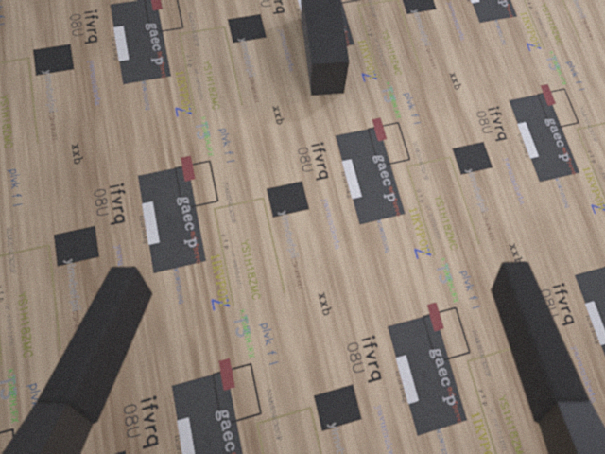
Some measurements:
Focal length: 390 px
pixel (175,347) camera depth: 29.4 cm
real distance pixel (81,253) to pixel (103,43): 18.2 cm
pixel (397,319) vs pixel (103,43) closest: pixel (397,319)
